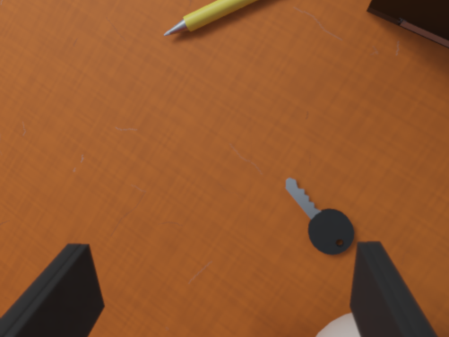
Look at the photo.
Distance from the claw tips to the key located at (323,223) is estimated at 7.7 centimetres.
